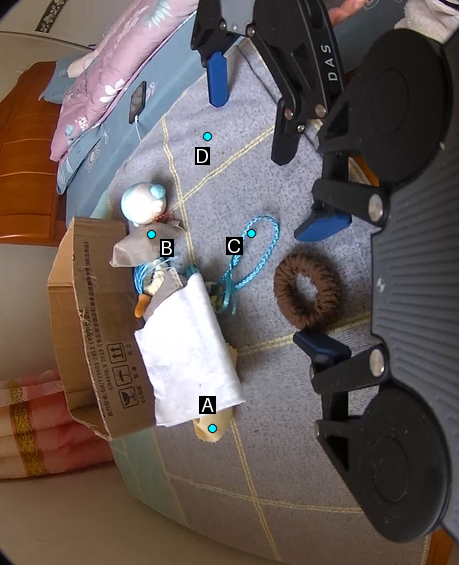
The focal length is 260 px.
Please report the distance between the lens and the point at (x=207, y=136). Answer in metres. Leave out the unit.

0.222

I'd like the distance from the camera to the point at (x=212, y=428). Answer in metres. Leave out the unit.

0.184

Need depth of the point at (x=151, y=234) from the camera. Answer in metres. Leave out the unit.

0.229

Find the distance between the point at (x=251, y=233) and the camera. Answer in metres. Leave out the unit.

0.193

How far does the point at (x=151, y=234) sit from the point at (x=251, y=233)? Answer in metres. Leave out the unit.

0.097

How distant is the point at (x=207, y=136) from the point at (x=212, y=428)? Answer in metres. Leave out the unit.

0.258

